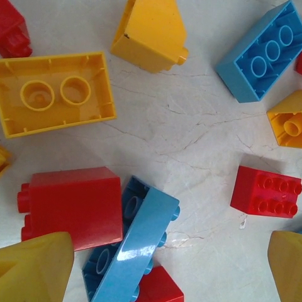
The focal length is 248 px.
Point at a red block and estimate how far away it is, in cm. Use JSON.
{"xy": [74, 204], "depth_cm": 10.7}
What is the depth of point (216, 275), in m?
0.188
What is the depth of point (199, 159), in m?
0.170
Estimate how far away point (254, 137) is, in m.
0.189
